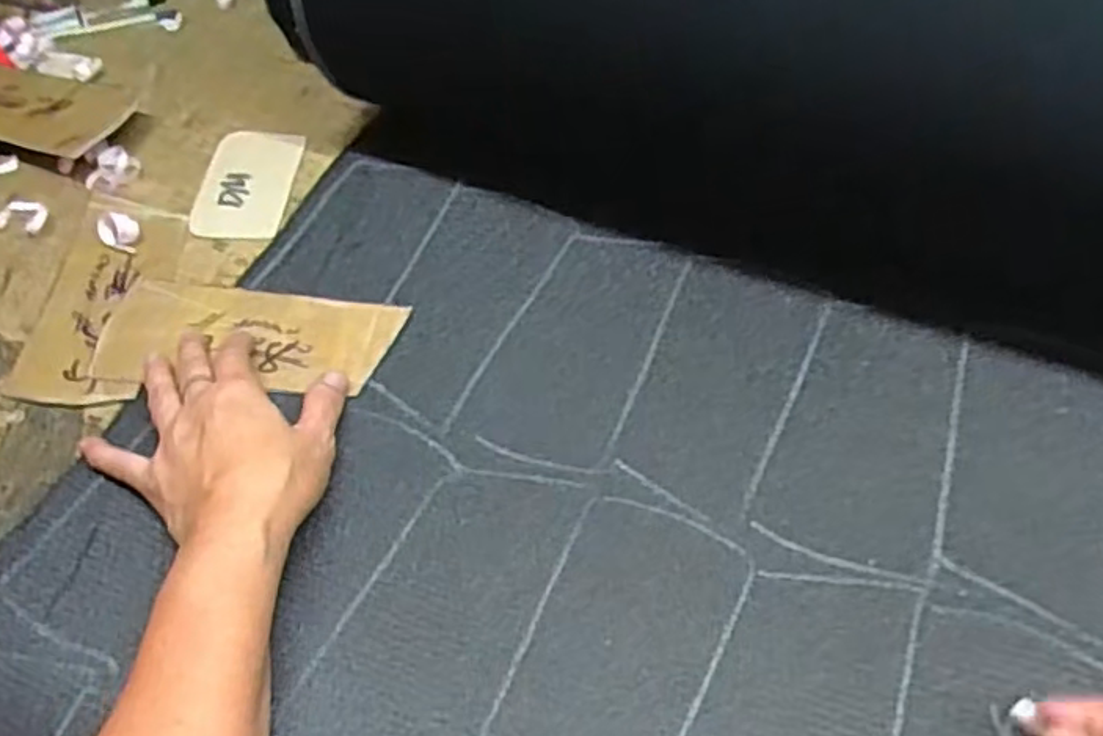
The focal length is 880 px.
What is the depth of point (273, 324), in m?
0.471
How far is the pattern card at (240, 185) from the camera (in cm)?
55.6
